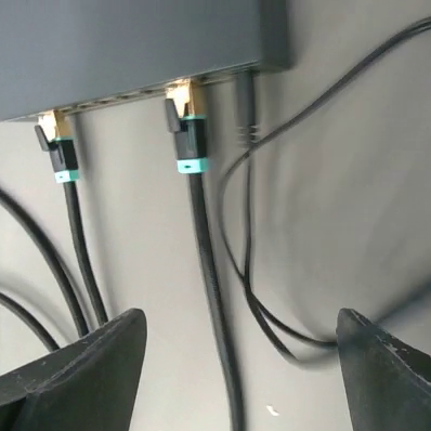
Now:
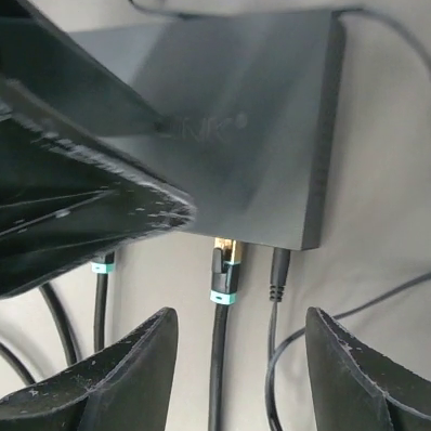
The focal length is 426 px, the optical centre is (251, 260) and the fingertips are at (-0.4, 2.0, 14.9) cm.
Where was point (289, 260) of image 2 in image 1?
[255, 89]
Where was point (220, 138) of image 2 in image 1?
out of view
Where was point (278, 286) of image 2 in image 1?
[249, 127]
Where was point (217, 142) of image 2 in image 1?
out of view
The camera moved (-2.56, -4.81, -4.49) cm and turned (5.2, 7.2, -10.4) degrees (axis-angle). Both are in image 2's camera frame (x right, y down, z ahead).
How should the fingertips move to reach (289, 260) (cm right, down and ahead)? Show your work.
Same point in image 1: (255, 89)
Lens distortion: small
With the camera's turn undone = (255, 89) rotated by (-5.2, -7.2, 10.4) degrees = (229, 131)
Shift in y = 131 - 260 = -129 px
Pixels from centre = 131 - 260 = -129 px
Depth = (focal length * move down - pixels from centre * move ahead) / shift = (426 * (-4.81) - (-129) * (-4.49)) / (-129) = (-2049.06 - 579.21) / (-129) = -2628.27 / (-129) = 20.4 cm
Right of the camera = (x - centre x) * depth / focal length = (289 - 251) * 20.4 / 426 = 1.8 cm
Down from the camera = (y - centre y) * depth / focal length = (260 - 260) * 20.4 / 426 = 0.0 cm
Offset = (right, down, depth) - fingertips = (1.8, 0.0, 20.4) - (-0.4, 2.0, 14.9) = (2.2, -2.0, 5.5) cm
Between the fingers? no
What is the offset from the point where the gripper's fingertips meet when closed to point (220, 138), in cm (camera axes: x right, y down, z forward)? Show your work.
Same point in image 1: out of view, so can't triangulate
Depth by eye ≈ 19.6 cm
Right of the camera = (x - centre x) * depth / focal length = (220 - 251) * 19.6 / 426 = -1.4 cm
Down from the camera = (y - centre y) * depth / focal length = (138 - 260) * 19.6 / 426 = -5.6 cm
Offset = (right, down, depth) - fingertips = (-1.4, -5.6, 19.6) - (-0.4, 2.0, 14.9) = (-1.0, -7.6, 4.7) cm
Between the fingers? no
